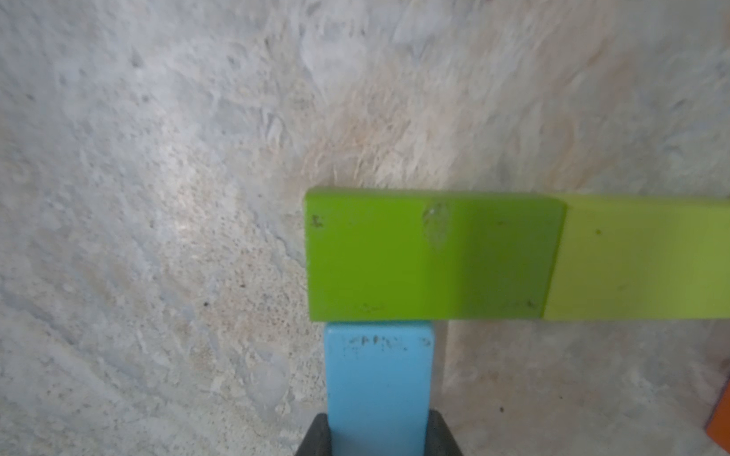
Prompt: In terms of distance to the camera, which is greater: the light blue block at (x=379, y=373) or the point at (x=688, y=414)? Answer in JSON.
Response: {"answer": "point at (x=688, y=414)"}

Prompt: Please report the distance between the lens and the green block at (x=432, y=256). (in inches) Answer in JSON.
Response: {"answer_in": 2.8}

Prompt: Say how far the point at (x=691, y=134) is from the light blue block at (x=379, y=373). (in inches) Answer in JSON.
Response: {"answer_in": 4.2}

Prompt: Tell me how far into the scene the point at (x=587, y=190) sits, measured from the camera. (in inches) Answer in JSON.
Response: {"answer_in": 3.3}

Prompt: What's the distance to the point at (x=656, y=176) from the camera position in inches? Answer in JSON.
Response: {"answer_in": 3.3}

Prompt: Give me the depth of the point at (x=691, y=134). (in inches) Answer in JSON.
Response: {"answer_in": 3.2}

